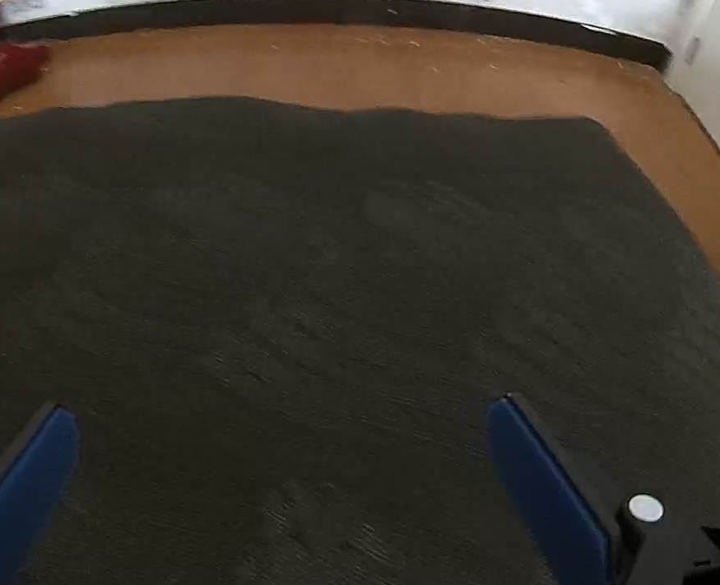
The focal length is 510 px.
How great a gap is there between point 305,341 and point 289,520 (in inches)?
4.44

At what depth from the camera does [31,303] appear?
312mm

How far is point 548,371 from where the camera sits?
1.039 ft

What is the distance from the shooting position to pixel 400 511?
0.261m

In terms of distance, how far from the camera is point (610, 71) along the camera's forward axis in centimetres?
145.7

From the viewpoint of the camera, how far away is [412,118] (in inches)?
18.13

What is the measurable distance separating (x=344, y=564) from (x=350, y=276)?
0.619ft

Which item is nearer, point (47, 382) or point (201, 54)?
point (47, 382)

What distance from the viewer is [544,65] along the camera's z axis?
1415 mm

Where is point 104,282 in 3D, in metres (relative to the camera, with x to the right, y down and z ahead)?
(-0.182, -0.006, 0.328)

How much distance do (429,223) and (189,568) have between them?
0.289 metres

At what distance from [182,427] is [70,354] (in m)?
0.097

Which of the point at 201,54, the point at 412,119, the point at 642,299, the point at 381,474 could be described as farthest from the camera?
the point at 201,54

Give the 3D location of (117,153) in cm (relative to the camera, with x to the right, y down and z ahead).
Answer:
(-21.8, -12.6, 40.6)

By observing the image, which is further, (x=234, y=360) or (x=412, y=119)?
(x=412, y=119)

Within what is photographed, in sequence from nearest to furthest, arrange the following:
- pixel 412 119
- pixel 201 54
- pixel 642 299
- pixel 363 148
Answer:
1. pixel 642 299
2. pixel 363 148
3. pixel 412 119
4. pixel 201 54

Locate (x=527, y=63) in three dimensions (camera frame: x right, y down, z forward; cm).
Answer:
(55.0, -70.1, 141.2)

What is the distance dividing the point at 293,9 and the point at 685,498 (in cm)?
158.3

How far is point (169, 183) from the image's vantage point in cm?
38.7

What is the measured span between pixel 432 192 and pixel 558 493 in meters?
0.338

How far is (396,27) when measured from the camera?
1.466 meters

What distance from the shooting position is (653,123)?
1.312m

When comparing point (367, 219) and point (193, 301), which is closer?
point (193, 301)
